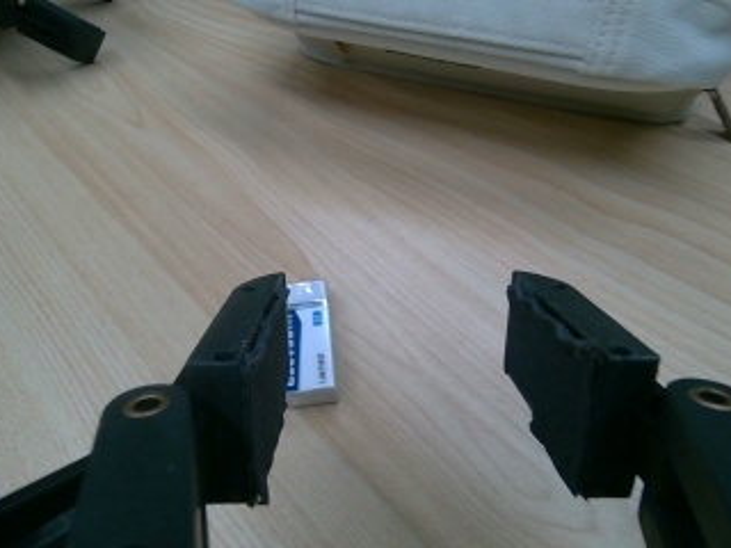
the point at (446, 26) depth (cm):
18
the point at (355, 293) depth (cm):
19
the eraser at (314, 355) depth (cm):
16
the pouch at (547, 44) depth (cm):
17
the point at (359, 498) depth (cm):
14
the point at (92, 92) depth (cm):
28
